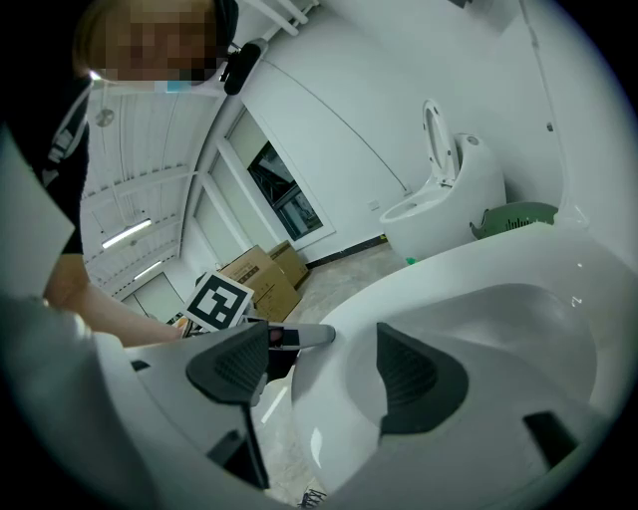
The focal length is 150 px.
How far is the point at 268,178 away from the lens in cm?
206.9

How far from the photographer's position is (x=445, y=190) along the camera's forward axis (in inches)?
24.64

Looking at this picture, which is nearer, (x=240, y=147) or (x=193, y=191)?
(x=240, y=147)

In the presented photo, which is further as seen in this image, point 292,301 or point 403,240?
point 292,301

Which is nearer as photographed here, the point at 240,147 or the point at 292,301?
the point at 292,301

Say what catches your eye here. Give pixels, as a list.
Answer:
- seat [430,289]

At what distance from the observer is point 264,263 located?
1280 mm

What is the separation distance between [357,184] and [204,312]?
5.009 ft

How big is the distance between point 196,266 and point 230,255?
9.286 ft

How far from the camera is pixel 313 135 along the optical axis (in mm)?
1316

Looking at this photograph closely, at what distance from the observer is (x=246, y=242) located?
2717mm

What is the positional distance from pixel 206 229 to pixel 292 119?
3.58 metres

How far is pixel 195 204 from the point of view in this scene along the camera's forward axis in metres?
3.09

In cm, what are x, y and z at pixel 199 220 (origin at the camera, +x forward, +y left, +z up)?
(344.1, 332.6, 84.7)

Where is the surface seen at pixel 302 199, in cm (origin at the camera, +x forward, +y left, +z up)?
(201.1, 25.7, 71.6)

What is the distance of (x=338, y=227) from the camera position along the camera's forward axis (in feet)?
5.59

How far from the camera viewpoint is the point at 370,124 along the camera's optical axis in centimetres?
106.4

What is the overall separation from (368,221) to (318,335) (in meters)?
1.49
